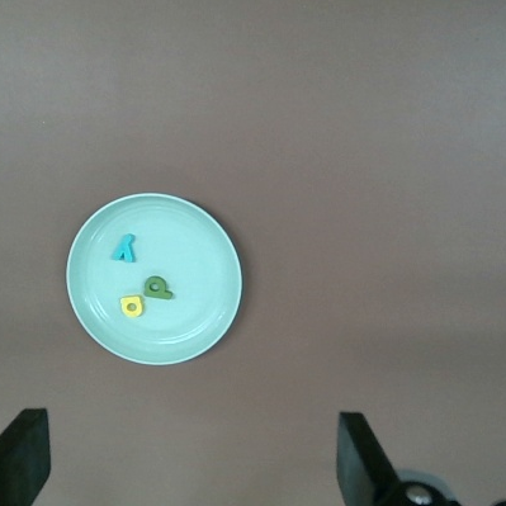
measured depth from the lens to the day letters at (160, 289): 22.4 inches
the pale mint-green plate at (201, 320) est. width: 7.8 inches
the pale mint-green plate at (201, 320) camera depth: 22.6 inches
